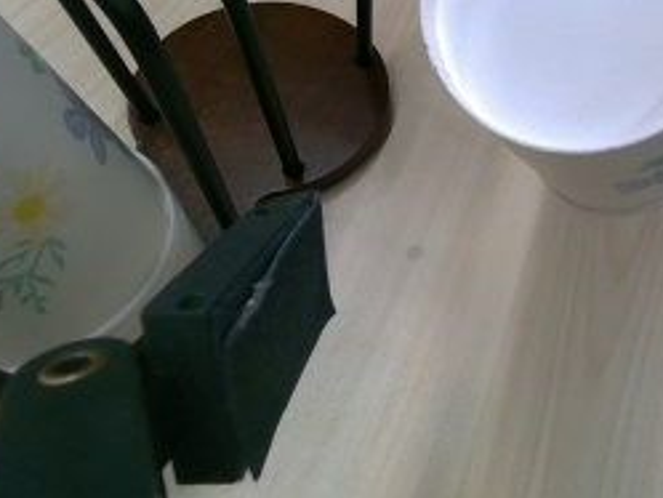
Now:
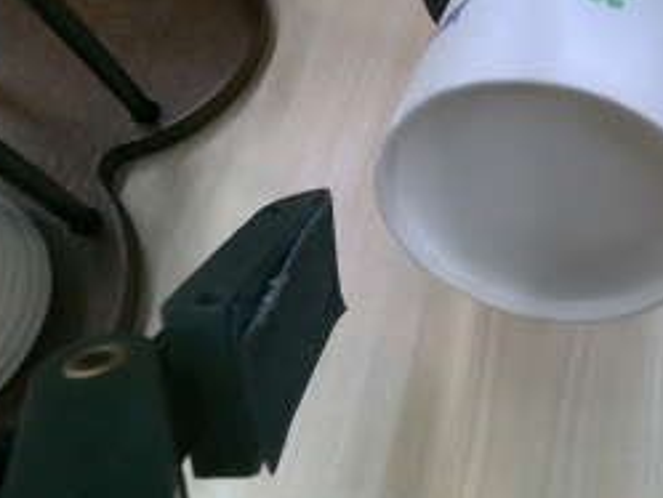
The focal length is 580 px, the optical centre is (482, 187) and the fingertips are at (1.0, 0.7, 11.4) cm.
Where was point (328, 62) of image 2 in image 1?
[433, 144]
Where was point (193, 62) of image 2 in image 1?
[331, 134]
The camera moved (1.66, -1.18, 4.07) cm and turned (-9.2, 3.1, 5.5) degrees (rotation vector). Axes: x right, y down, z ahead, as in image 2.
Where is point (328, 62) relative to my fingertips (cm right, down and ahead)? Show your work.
Same point in image 1: (433, 144)
Lens distortion: small
With the camera's turn undone = (433, 144) rotated by (9.2, -3.1, -5.5) degrees = (391, 55)
Parallax in x = 391 - 328 = 63 px
Pixels from centre = 391 - 482 = -91 px
Depth = (focal length * move right - pixels from centre * move ahead) / parallax = (580 * 1.66 - (-91) * 4.07) / 63 = (962.8 - (-370.37)) / 63 = 1333.17 / 63 = 21.2 cm
Right of the camera = (x - centre x) * depth / focal length = (328 - 482) * 21.2 / 580 = -5.6 cm
Down from the camera = (y - centre y) * depth / focal length = (62 - 187) * 21.2 / 580 = -4.6 cm
From the fingertips = (right, down, depth) - fingertips = (-5.6, -4.6, 21.2) - (1.0, 0.7, 11.4) = (-6.6, -5.3, 9.8) cm
Between the fingers? no
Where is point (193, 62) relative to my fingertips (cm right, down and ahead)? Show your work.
Same point in image 1: (331, 134)
Lens distortion: small
With the camera's turn undone = (331, 134) rotated by (9.2, -3.1, -5.5) degrees = (283, 53)
Parallax in x = 283 - 193 = 90 px
Pixels from centre = 283 - 482 = -199 px
Depth = (focal length * move right - pixels from centre * move ahead) / parallax = (580 * 1.66 - (-199) * 4.07) / 90 = (962.8 - (-809.93)) / 90 = 1772.73 / 90 = 19.7 cm
Right of the camera = (x - centre x) * depth / focal length = (193 - 482) * 19.7 / 580 = -9.8 cm
Down from the camera = (y - centre y) * depth / focal length = (62 - 187) * 19.7 / 580 = -4.2 cm
From the fingertips = (right, down, depth) - fingertips = (-9.8, -4.2, 19.7) - (1.0, 0.7, 11.4) = (-10.8, -4.9, 8.3) cm
Between the fingers? no
